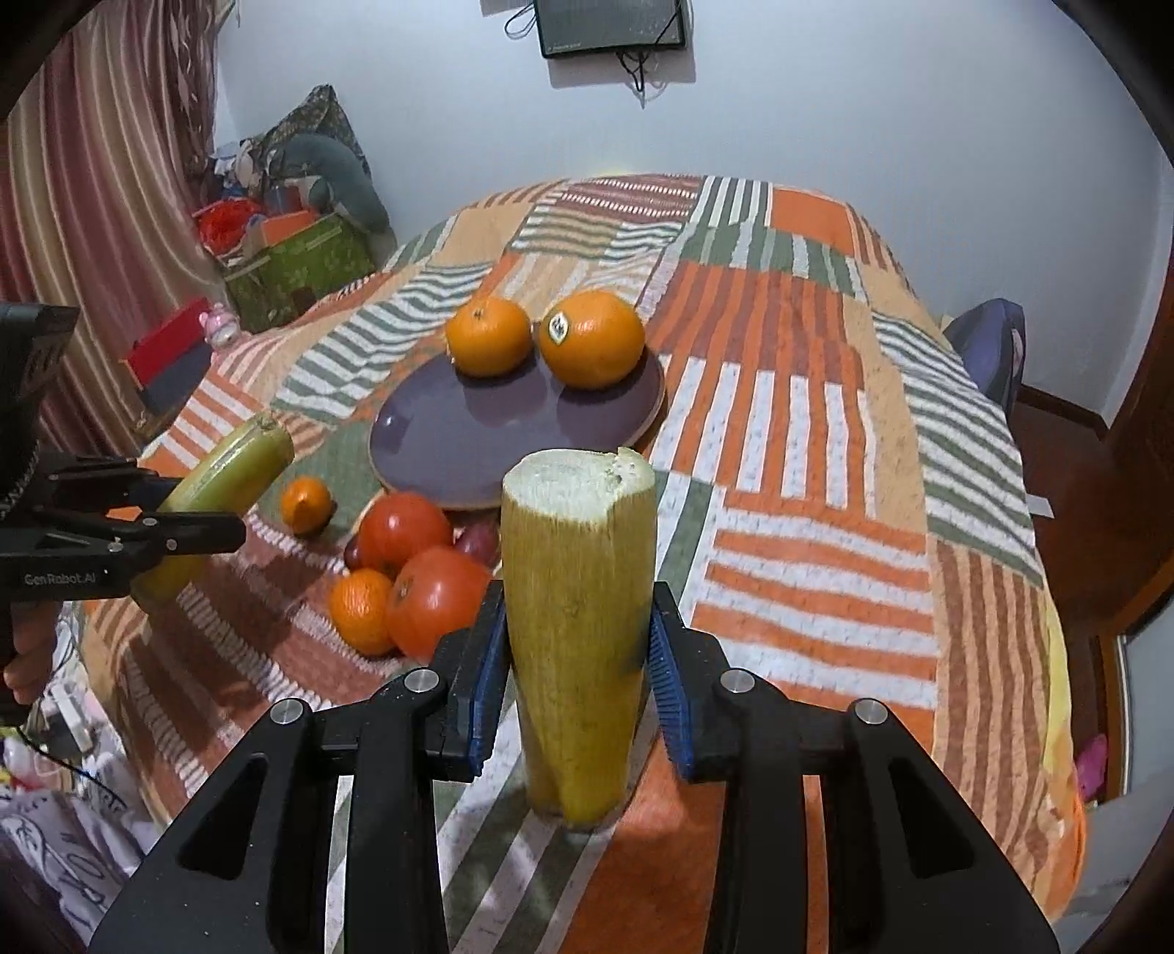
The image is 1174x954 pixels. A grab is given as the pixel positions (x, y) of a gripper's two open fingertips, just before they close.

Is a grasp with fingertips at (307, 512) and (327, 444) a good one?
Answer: No

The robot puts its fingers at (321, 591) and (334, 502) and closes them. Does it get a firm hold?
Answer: No

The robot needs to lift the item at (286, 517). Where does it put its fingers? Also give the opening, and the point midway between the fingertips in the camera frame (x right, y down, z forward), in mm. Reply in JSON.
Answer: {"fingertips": [[275, 538], [344, 484]], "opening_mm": 57, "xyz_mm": [-163, 15, 246]}

